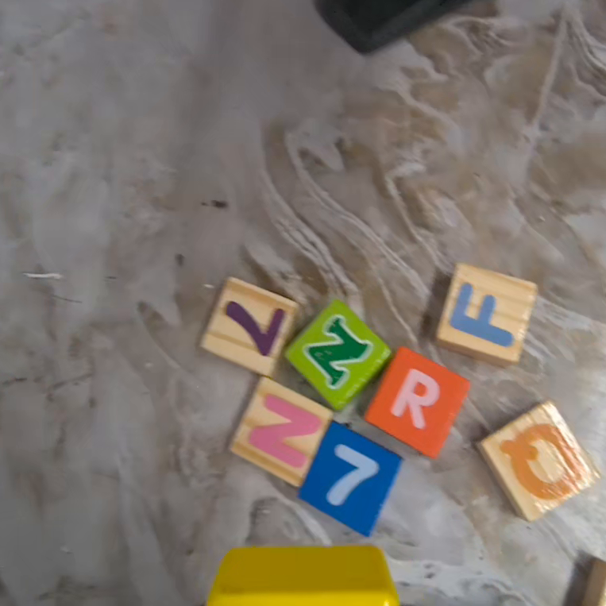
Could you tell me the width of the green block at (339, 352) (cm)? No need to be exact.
3 centimeters
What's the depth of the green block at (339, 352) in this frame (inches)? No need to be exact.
8 inches
